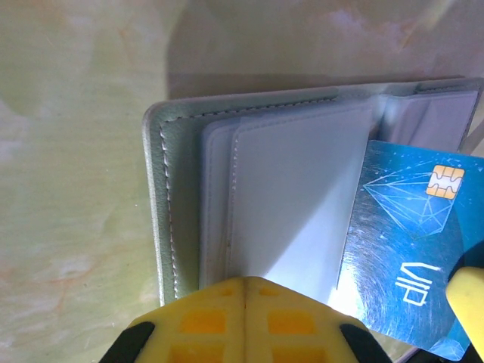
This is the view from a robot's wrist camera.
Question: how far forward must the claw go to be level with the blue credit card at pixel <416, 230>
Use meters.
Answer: around 0.018 m

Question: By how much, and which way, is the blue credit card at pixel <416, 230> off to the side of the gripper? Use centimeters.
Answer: right: 6.2 cm

